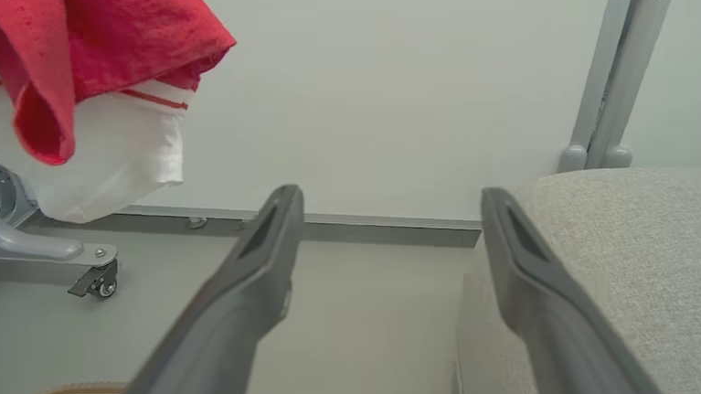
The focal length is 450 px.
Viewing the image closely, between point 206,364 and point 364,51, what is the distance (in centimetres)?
61.2

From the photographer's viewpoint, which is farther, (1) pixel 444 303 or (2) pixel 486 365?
(1) pixel 444 303

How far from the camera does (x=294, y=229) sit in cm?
10.1

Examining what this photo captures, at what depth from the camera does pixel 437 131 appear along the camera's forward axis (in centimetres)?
69.2

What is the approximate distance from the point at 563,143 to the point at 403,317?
37.1 centimetres

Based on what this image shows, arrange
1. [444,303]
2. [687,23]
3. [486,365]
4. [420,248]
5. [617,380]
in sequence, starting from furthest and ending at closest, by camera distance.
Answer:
[420,248] > [444,303] > [687,23] > [486,365] > [617,380]

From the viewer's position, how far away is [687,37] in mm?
571

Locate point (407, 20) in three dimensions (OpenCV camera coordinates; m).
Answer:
(0.079, -0.245, 0.602)

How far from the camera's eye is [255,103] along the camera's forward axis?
0.697 metres

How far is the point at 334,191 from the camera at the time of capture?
77.6cm

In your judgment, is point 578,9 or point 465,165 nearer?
point 578,9

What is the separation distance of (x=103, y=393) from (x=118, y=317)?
0.290 m

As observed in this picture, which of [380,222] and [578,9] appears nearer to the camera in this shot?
[578,9]

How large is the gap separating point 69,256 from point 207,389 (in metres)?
0.794

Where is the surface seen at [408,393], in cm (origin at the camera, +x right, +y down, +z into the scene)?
(7.7, 26.0, 60.8)

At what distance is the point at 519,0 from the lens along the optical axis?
0.572 m

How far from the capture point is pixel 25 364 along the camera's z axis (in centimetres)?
66.3

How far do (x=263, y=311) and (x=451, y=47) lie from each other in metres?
0.601

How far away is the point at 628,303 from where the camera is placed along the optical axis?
28.6cm

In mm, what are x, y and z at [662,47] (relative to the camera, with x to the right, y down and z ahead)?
(438, -209, 583)

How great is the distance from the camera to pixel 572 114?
65.4cm

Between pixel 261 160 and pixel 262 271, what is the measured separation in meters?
0.687

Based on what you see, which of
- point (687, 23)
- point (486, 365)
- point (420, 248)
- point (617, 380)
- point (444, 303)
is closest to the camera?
point (617, 380)
